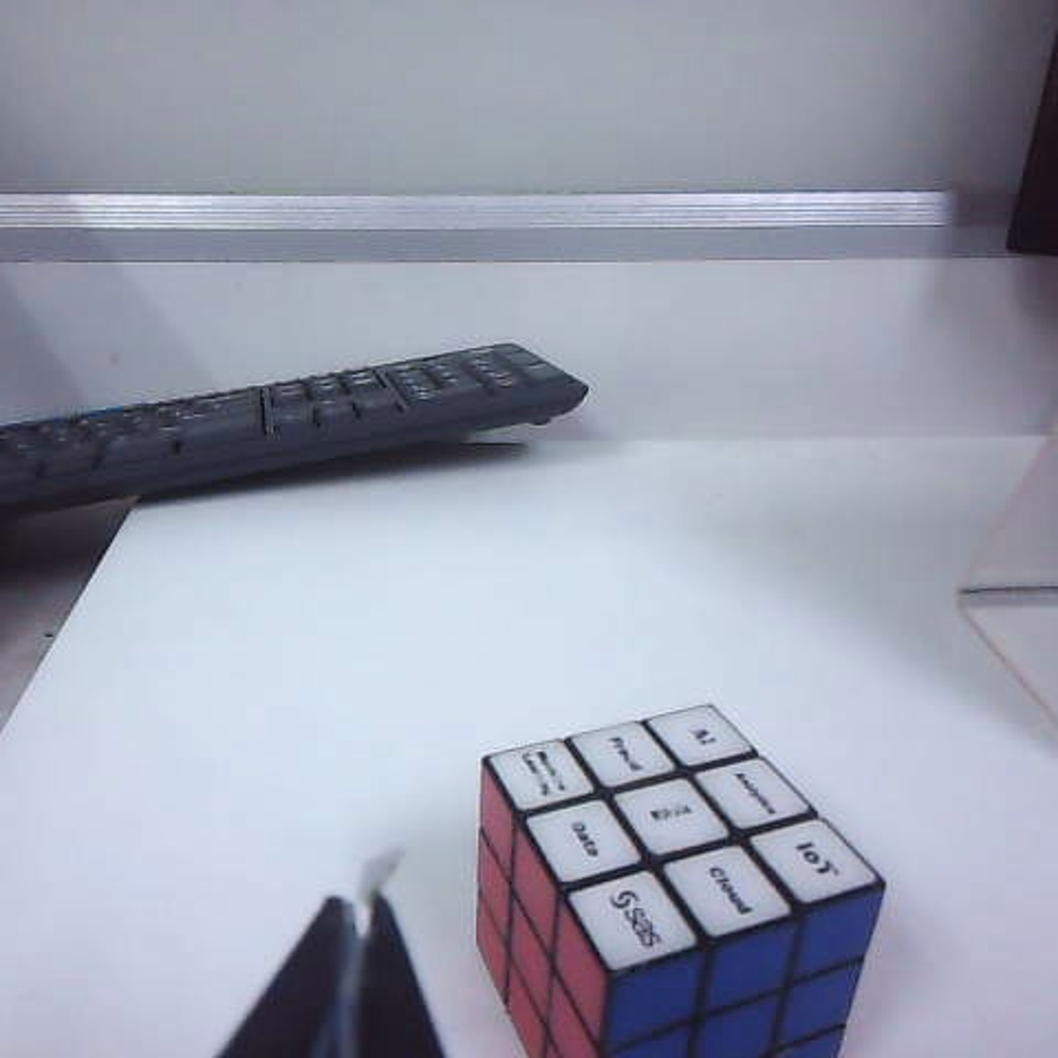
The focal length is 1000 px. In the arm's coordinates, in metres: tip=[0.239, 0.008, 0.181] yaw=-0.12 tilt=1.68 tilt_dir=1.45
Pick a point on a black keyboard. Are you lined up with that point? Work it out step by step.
Black keyboard: pixel (157, 430)
Where the gripper would land if it went straight down: below the picture
Error right in the picture: about -0.135 m
Error up in the picture: about 0.385 m
Picture right, in the arm's axes = (cos(yaw), sin(yaw)) = (cos(-0.12), sin(-0.12)) = (0.993, -0.120)
Picture up, in the arm's axes = (-sin(yaw), cos(yaw)) = (0.120, 0.993)
Move = error right * picture right + error up * picture up = -0.135 * (0.993, -0.120) + 0.385 * (0.120, 0.993) = (-0.088, 0.399) m
Target = tip + move = (0.239, 0.008) + (-0.088, 0.399) = (0.151, 0.407) m
Length of the move = sqrt((-0.088)^2 + 0.399^2) = 0.409 m
Lined up (within 0.02 m)? 0.409 >= 0.02, so no
